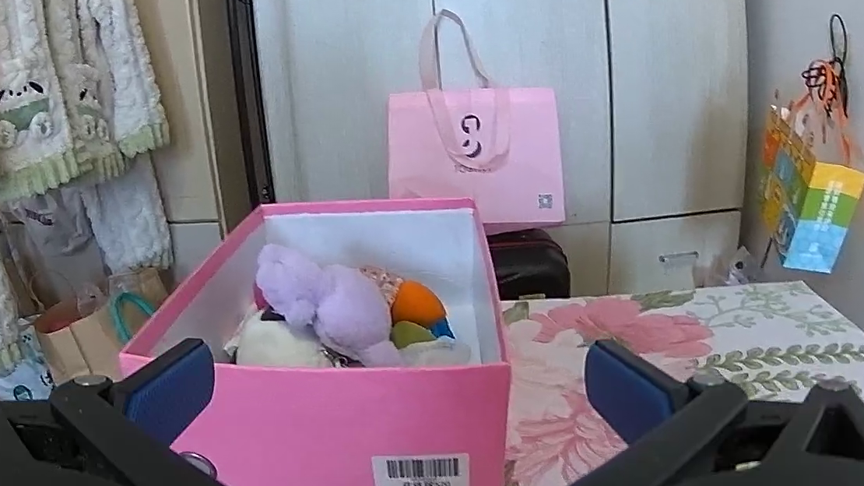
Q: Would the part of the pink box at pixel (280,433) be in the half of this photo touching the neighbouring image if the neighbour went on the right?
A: No.
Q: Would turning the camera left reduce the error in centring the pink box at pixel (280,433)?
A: Yes.
